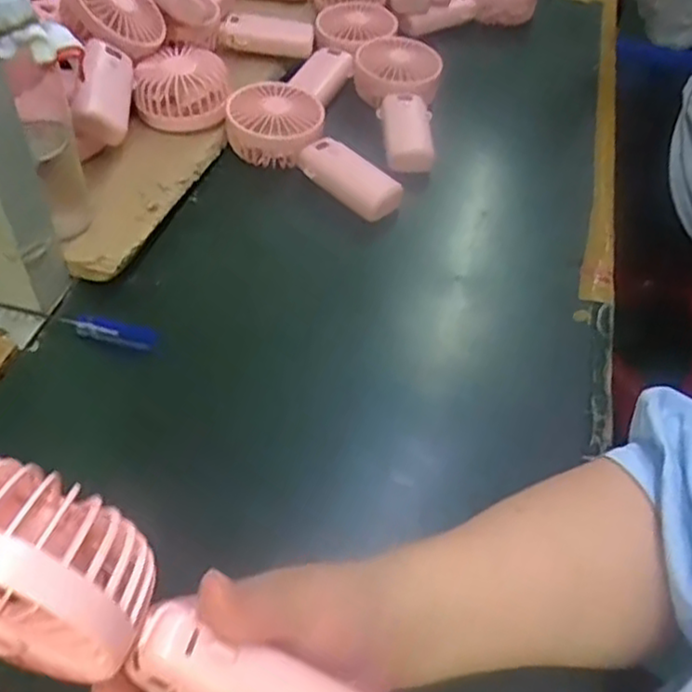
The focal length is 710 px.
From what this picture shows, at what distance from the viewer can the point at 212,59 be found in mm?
641

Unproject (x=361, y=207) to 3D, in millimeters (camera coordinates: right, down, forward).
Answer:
(13, -114, 582)

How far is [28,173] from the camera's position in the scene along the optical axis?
445 millimetres

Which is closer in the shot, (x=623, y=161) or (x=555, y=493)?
(x=555, y=493)

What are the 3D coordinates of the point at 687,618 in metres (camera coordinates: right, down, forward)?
(0.154, 0.122, 0.320)

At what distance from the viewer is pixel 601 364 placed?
51.0 cm

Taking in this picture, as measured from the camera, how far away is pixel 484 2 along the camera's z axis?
825 millimetres

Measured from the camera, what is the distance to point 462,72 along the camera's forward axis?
0.924 m

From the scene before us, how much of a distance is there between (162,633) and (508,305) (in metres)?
0.370

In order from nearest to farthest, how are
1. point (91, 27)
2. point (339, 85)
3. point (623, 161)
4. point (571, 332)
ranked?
1. point (571, 332)
2. point (91, 27)
3. point (339, 85)
4. point (623, 161)

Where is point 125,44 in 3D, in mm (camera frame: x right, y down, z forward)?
(-190, -260, 610)

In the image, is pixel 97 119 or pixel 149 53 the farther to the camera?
pixel 149 53

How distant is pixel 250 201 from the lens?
59.9 cm

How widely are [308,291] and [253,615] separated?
31.5 centimetres

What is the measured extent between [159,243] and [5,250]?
12.7cm

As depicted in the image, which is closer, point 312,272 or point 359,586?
point 359,586

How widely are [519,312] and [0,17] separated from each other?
0.395 metres

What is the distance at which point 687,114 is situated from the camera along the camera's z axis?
0.952 metres

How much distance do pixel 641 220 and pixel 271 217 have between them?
0.731 m

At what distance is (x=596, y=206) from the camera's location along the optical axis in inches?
23.67

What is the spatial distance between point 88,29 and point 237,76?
0.580ft

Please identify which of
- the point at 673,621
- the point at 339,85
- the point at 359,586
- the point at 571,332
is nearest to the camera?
the point at 359,586

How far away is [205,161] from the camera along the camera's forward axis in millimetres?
615
